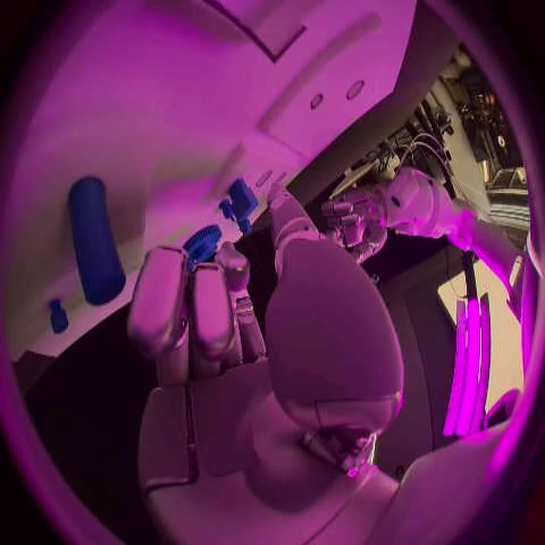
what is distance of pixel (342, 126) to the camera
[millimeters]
Somewhere near 154 millimeters.
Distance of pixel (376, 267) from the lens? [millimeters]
Estimated at 2423 millimeters.
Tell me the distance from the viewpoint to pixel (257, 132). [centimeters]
9.5 centimeters from the camera.
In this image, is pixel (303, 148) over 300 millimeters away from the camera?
no
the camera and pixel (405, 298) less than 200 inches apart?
yes
